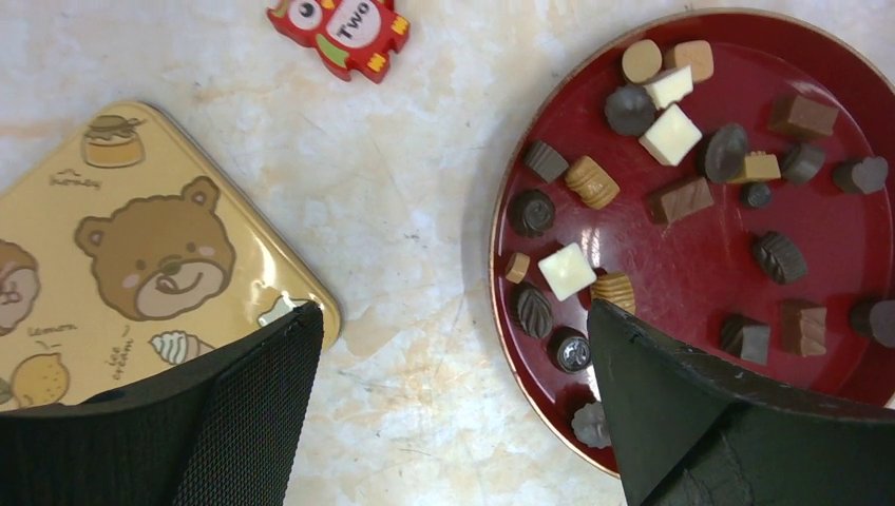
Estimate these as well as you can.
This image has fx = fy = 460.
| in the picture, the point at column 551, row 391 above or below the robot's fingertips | below |
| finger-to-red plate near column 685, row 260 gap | 22cm |
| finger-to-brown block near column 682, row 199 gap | 20cm |
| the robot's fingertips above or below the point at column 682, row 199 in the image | below |
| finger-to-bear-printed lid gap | 20cm |
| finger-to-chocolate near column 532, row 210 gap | 14cm |
